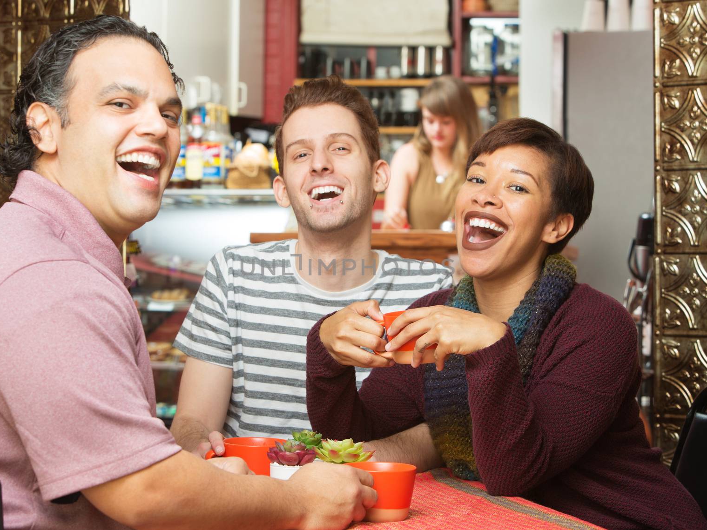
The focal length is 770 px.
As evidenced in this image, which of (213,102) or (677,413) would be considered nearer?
(677,413)

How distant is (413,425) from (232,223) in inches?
99.1

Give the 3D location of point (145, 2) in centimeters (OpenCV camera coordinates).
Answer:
(-120, -152, 440)

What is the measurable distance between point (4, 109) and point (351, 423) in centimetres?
167

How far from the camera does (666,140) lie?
89.2 inches

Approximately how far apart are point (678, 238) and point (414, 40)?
4.70m

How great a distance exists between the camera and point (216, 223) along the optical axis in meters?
4.04

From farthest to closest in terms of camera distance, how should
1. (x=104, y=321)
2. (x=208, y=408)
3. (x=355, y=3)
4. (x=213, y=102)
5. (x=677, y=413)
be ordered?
(x=355, y=3) → (x=213, y=102) → (x=677, y=413) → (x=208, y=408) → (x=104, y=321)

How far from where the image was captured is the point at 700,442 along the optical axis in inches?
67.0

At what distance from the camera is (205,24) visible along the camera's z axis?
5447 millimetres

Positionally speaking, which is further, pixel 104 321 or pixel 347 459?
pixel 347 459

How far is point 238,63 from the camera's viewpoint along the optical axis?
6.10m

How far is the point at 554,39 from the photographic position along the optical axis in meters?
4.71

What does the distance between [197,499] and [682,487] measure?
1.00 meters

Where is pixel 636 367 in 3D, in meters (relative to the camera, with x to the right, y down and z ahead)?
(0.56, 0.20, 1.52)

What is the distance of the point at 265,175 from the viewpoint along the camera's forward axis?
12.2 feet

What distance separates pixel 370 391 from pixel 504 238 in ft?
1.48

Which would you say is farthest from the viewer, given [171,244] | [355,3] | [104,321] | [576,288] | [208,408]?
[355,3]

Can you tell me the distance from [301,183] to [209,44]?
3902 mm

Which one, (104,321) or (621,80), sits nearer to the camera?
(104,321)

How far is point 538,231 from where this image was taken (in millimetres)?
1664

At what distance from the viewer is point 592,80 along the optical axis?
4.66 m

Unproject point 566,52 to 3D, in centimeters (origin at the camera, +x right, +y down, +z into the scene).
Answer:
(130, -130, 471)
